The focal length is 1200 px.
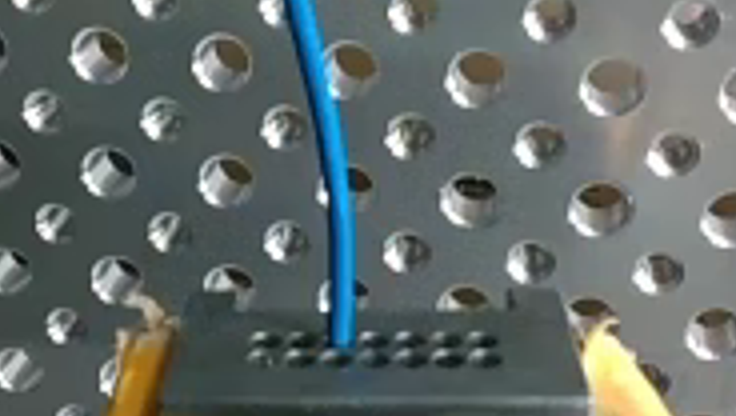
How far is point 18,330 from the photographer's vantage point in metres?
0.215

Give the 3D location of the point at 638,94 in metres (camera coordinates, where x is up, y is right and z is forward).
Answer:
(0.017, 0.041, 0.182)

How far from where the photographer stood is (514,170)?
7.43 inches

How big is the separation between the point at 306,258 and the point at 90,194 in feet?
0.124

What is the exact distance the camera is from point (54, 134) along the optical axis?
19.8 cm

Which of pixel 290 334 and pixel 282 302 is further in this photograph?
pixel 282 302

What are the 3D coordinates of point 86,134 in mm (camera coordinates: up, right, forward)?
(12, -46, 197)

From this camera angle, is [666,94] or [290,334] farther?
[666,94]

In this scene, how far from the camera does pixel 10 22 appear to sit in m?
0.191

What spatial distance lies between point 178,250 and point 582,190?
68mm

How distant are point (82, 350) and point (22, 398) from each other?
0.017 meters

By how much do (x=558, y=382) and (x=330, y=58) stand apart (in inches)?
3.32

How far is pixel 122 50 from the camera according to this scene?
0.639ft

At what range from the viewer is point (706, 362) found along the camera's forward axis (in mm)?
197

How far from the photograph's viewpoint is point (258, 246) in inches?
7.91

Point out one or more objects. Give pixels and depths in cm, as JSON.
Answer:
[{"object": "connector", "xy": [370, 394], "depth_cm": 11.7}]

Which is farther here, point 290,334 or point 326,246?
point 326,246

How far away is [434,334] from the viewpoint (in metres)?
0.126
